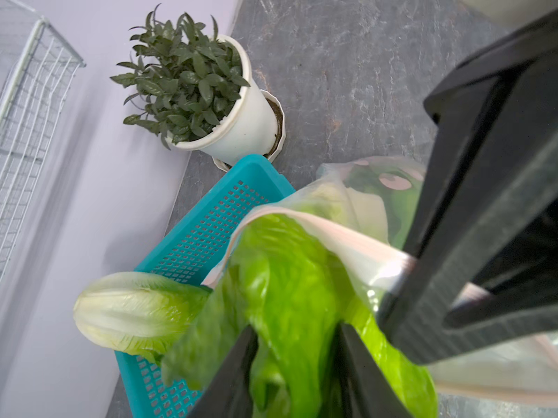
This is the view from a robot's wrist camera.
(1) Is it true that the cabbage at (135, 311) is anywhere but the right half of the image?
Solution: yes
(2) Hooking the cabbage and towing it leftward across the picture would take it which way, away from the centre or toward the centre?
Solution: away from the centre
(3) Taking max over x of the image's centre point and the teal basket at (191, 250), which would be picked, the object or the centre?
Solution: the centre
